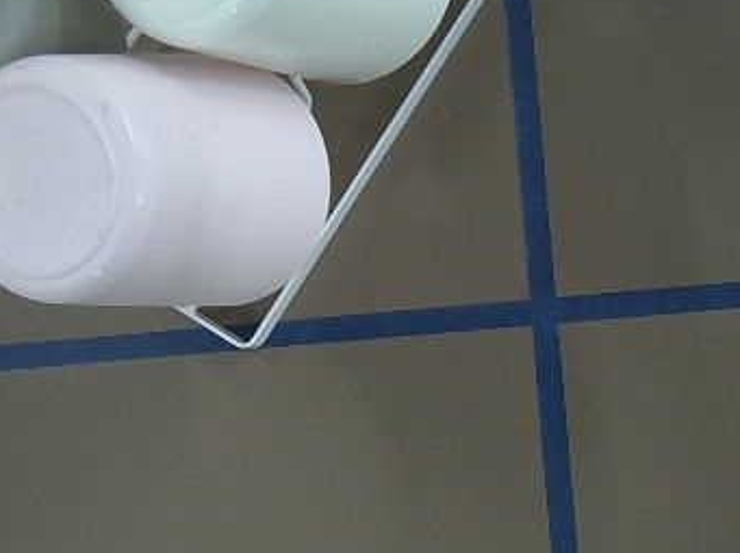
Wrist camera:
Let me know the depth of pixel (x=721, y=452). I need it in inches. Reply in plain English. Measured from the camera, pixel (x=721, y=452) is 14.2in away.
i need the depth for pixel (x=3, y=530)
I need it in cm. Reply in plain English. From where the picture was taken, pixel (x=3, y=530) is about 40.1cm away.
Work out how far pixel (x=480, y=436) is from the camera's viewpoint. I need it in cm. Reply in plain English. In camera coordinates, pixel (x=480, y=436) has a depth of 37.5cm.
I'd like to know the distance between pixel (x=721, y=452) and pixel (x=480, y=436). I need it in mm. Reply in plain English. distance from pixel (x=721, y=452) to pixel (x=480, y=436) is roughly 89mm
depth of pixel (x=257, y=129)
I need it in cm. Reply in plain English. The z-distance from the camera to pixel (x=257, y=129) is 27.2cm.
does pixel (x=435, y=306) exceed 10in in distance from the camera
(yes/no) yes
